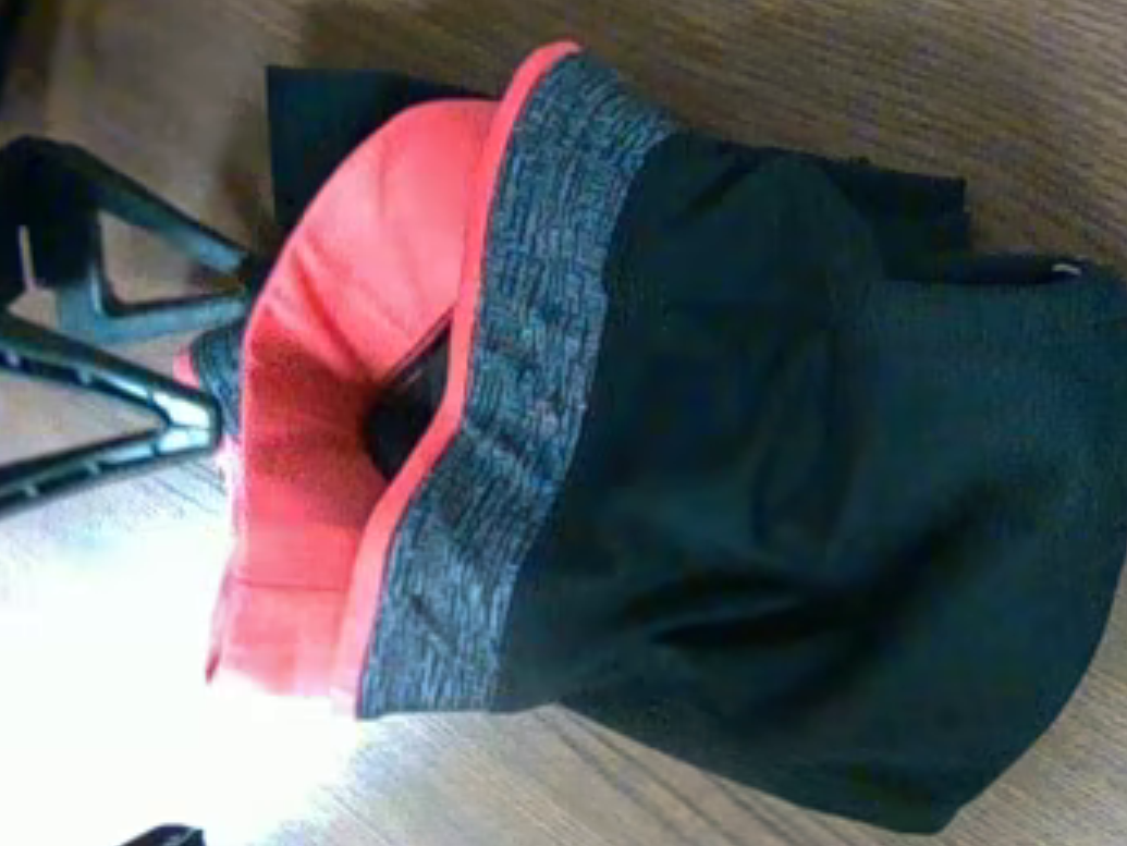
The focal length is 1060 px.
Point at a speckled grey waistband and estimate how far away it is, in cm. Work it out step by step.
Position in the image: (586, 135)
Opposite edges: (412, 709), (611, 73)
Span in pixels = sqrt((611 - 412)^2 + (709 - 73)^2) = 666 px
Real span ≈ 16.5 cm
Distance from the camera = focal length * real span / span in pixels = 1060 * 16.5 / 666 = 26.3 cm
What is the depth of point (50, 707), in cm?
43.7
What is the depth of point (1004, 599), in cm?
23.4
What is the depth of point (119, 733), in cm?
42.1
